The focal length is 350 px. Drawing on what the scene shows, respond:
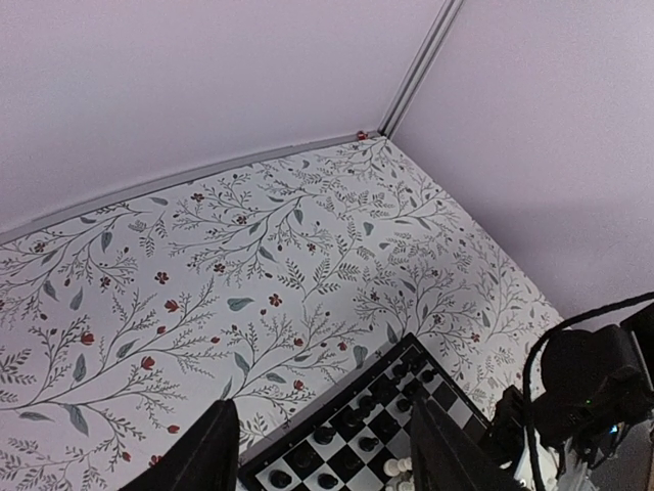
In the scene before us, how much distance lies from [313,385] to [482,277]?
389 mm

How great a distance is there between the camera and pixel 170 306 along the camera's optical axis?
36.7cm

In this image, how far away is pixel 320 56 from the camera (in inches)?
20.88

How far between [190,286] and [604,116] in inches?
29.20

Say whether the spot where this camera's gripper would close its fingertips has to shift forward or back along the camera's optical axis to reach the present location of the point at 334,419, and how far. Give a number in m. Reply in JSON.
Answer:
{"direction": "forward", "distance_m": 0.238}

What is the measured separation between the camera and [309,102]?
1.993ft

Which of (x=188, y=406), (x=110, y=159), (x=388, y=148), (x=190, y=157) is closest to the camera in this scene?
(x=188, y=406)

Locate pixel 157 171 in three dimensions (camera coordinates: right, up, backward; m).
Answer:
(-0.256, 0.107, -0.489)

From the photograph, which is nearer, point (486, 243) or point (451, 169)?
point (486, 243)

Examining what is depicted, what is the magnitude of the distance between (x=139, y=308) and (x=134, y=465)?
17.3 cm

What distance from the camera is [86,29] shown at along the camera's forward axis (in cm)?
26.2

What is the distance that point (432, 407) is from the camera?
83 mm

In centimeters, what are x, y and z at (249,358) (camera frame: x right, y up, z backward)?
(-8.1, -13.0, -36.4)

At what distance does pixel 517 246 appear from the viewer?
2.297 ft

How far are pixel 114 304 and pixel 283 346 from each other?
0.659 ft

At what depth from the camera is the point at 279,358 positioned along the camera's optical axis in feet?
1.233

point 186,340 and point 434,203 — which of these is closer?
point 186,340

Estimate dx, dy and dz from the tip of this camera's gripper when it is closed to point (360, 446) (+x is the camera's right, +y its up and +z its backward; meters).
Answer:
(0.038, -0.162, -0.226)

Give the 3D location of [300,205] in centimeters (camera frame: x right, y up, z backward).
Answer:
(-3.6, 5.6, -54.7)

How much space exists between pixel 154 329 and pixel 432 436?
34.6 cm

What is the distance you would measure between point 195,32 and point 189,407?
429mm

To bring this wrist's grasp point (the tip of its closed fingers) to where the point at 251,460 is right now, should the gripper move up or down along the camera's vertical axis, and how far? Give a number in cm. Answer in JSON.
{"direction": "down", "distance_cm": 15.6}

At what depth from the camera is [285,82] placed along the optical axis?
1.740ft

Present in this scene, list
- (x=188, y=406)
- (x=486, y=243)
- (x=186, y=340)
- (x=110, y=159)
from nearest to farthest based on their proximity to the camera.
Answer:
1. (x=188, y=406)
2. (x=186, y=340)
3. (x=110, y=159)
4. (x=486, y=243)

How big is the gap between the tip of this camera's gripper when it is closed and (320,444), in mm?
265

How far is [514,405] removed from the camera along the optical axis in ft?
0.916
